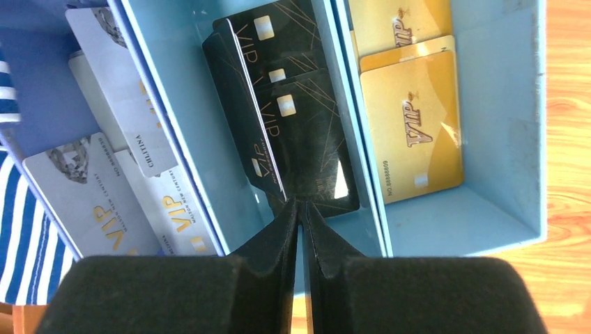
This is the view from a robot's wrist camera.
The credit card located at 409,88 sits ninety-four millimetres from the gripper's fingertips.
